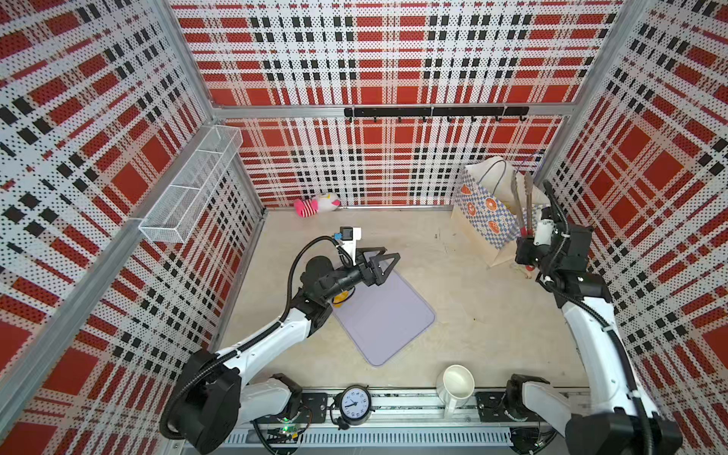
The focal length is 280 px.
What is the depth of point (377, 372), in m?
0.81
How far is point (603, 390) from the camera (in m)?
0.41
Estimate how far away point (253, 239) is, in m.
1.19
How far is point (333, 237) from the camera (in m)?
0.66
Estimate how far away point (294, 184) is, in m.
1.19
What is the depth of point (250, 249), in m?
1.14
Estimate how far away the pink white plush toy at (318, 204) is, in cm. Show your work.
Actual span ≈ 18.8 cm
Edges: (295, 209), (340, 199)
Span in pixels = sqrt((340 - 295)^2 + (209 - 199)^2) = 46 px
Depth = focal length * actual span / span in pixels = 280 * 18.8 / 46 = 114.4 cm
